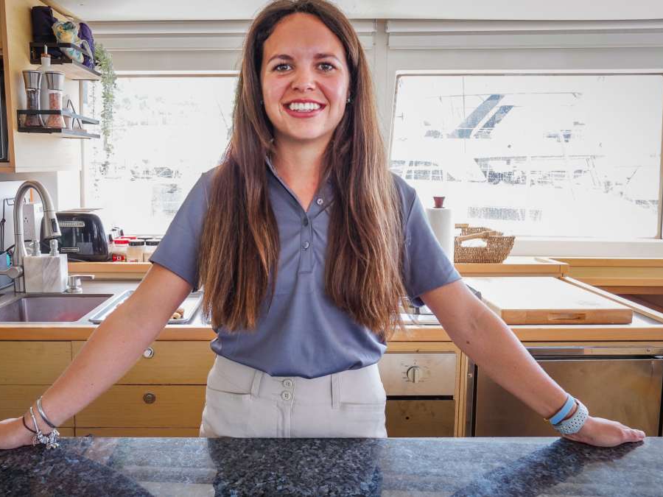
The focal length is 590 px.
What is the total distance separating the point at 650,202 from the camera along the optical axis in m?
3.10

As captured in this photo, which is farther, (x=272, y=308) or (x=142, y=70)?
(x=142, y=70)

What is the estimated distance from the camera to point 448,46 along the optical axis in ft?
8.97

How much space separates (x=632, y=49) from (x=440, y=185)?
1.07 m

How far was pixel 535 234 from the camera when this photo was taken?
3123 mm

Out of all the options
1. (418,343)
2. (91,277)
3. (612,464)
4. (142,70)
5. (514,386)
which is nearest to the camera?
(612,464)

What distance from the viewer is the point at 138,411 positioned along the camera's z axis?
6.02ft

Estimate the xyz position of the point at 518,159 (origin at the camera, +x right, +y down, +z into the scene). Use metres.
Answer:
(0.95, -0.45, 3.04)

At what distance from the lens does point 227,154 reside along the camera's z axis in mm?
1197

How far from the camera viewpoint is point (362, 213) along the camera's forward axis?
3.70ft

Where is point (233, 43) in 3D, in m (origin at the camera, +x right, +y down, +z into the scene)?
(-0.46, -0.96, 2.71)

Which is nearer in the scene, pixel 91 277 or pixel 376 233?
pixel 376 233

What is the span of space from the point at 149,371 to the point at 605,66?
2.47m

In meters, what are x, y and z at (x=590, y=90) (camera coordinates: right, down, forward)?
(1.28, -0.78, 2.99)

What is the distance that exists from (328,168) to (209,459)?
2.00 feet

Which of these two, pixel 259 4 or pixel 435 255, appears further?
pixel 259 4

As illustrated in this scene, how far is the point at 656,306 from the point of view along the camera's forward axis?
10.1ft

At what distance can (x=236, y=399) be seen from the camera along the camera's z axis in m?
1.11

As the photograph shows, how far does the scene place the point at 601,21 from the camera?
8.96 feet

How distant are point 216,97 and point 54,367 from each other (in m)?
1.60

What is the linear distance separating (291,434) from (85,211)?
5.85 ft

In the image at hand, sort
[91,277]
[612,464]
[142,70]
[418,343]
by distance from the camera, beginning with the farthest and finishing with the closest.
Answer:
[142,70] > [91,277] > [418,343] > [612,464]

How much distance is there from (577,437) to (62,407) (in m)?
0.80
